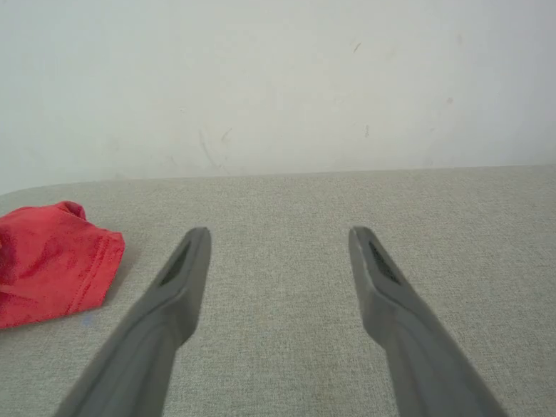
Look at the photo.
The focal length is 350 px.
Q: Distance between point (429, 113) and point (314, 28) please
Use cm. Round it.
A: 22 centimetres
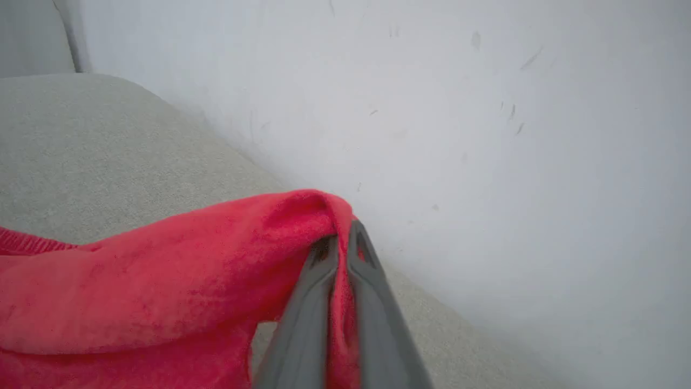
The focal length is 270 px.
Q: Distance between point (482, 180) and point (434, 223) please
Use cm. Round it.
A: 10 centimetres
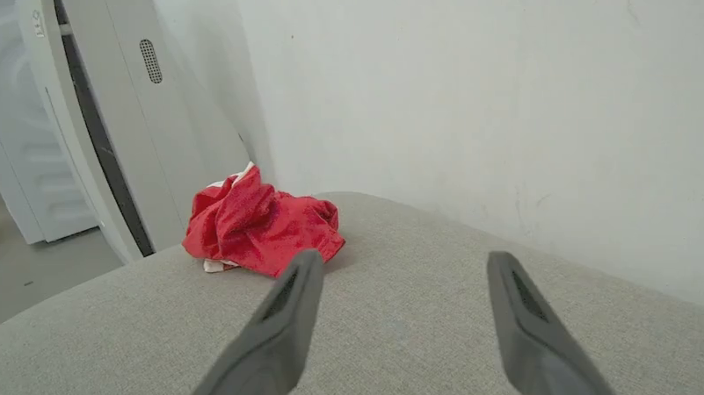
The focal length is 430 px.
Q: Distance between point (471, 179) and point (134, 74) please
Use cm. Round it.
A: 73 centimetres
